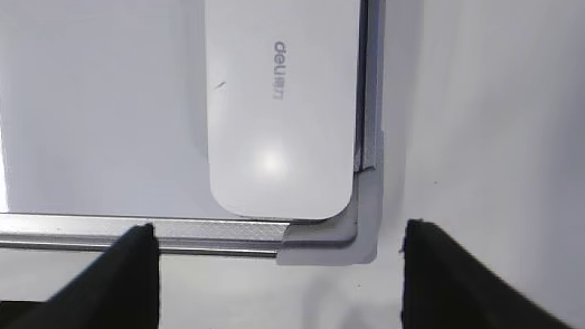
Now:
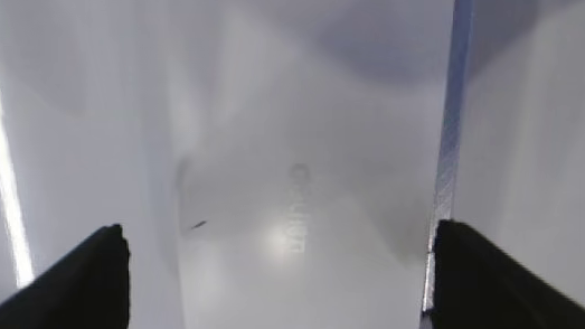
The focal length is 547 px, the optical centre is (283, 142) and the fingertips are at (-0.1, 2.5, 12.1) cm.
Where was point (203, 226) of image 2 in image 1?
[222, 86]
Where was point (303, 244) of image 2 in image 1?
[283, 92]
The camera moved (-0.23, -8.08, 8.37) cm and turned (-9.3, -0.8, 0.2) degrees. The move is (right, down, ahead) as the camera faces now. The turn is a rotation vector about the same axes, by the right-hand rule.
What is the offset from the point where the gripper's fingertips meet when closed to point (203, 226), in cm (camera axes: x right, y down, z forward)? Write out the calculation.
Match in image 1: (222, 86)
Lens distortion: small
Corrected for the turn = (222, 86) rotated by (9.3, 0.8, -0.2) degrees = (228, -6)
Parallax in y = -6 - 226 = -232 px
Pixels from centre = -6 - 142 = -148 px
Depth = (focal length * move down - pixels from centre * move ahead) / parallax = (547 * (-8.08) - (-148) * 8.37) / (-232) = (-4419.76 - (-1238.76)) / (-232) = -3181 / (-232) = 13.7 cm
Right of the camera = (x - centre x) * depth / focal length = (203 - 283) * 13.7 / 547 = -2.0 cm
Down from the camera = (y - centre y) * depth / focal length = (226 - 142) * 13.7 / 547 = 2.1 cm
Offset = (right, down, depth) - fingertips = (-2.0, 2.1, 13.7) - (-0.1, 2.5, 12.1) = (-1.9, -0.4, 1.6) cm
Is that point where the fingertips would close? no
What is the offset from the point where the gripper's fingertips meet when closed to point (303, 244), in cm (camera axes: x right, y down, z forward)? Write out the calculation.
Match in image 1: (283, 92)
Lens distortion: small
Corrected for the turn = (283, 92) rotated by (9.3, 0.8, -0.2) degrees = (290, 0)
Parallax in y = 0 - 244 = -244 px
Pixels from centre = 0 - 142 = -142 px
Depth = (focal length * move down - pixels from centre * move ahead) / parallax = (547 * (-8.08) - (-142) * 8.37) / (-244) = (-4419.76 - (-1188.54)) / (-244) = -3231.22 / (-244) = 13.2 cm
Right of the camera = (x - centre x) * depth / focal length = (303 - 283) * 13.2 / 547 = 0.5 cm
Down from the camera = (y - centre y) * depth / focal length = (244 - 142) * 13.2 / 547 = 2.5 cm
Offset = (right, down, depth) - fingertips = (0.5, 2.5, 13.2) - (-0.1, 2.5, 12.1) = (0.6, 0.0, 1.1) cm
Is that point where the fingertips would close? maybe
